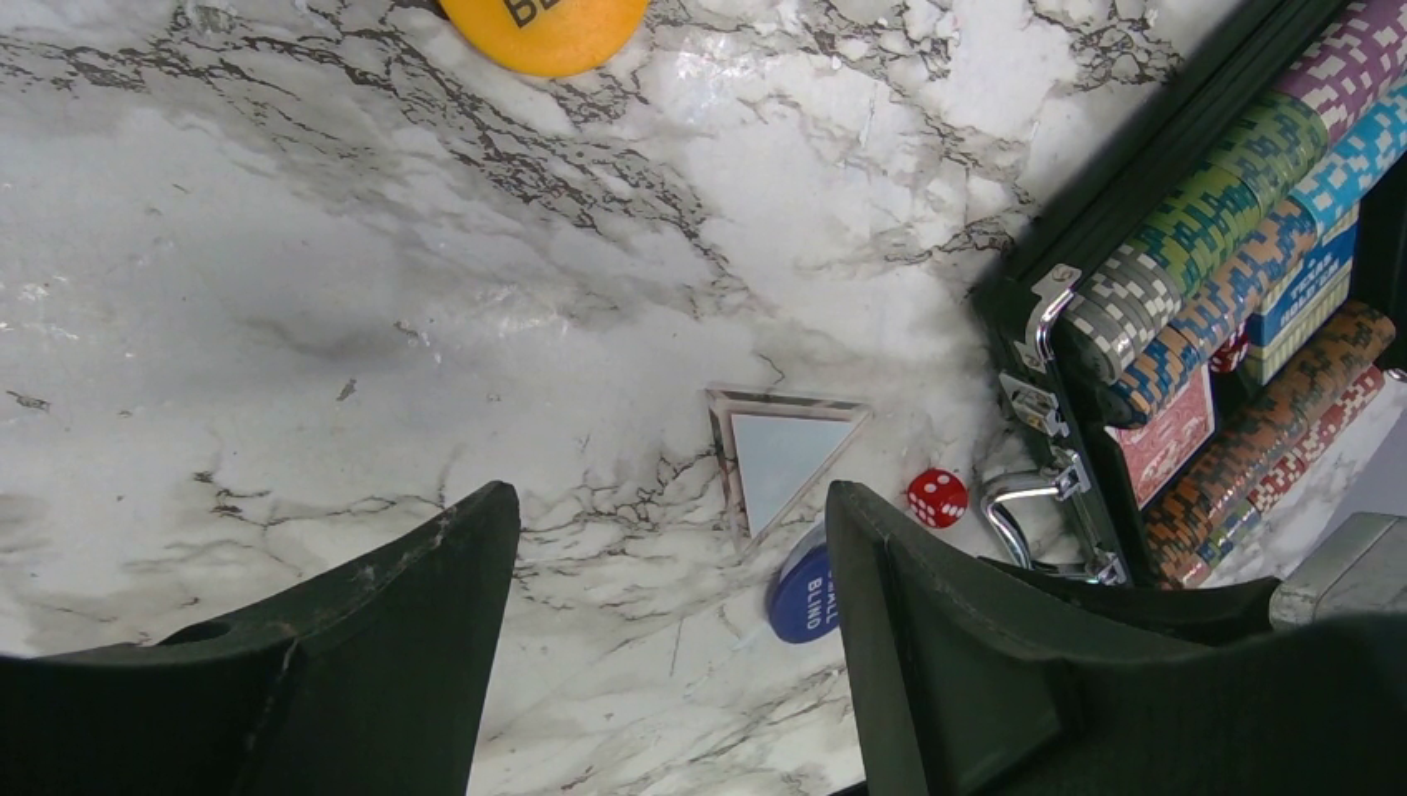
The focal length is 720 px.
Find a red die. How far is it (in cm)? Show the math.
Pixel: (934, 490)
Opposite edges: (917, 477), (959, 518)
Size in pixels = sqrt((959 - 917)**2 + (518 - 477)**2) = 59 px
True size ~ 2.3 cm
Distance = focal length * true size / size in pixels = 720 * 2.3 / 59 = 28.1 cm
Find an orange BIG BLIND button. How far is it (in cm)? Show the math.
Pixel: (550, 37)
Opposite edges: (467, 38), (629, 38)
Size in pixels = 629 - 467 = 162 px
True size ~ 3.4 cm
Distance = focal length * true size / size in pixels = 720 * 3.4 / 162 = 15.1 cm
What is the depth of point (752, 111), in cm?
18.7
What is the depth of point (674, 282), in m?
0.199
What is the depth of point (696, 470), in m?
0.234
